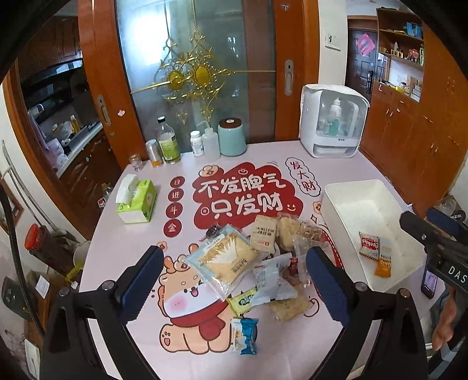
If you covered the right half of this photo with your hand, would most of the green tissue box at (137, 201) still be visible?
Yes.
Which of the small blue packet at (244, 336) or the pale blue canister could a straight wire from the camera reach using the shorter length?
The small blue packet.
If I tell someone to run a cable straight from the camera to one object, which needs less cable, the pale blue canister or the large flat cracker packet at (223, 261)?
The large flat cracker packet.
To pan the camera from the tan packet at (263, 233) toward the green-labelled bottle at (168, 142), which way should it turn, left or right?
Left.
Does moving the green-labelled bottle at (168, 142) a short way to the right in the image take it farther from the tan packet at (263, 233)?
No.
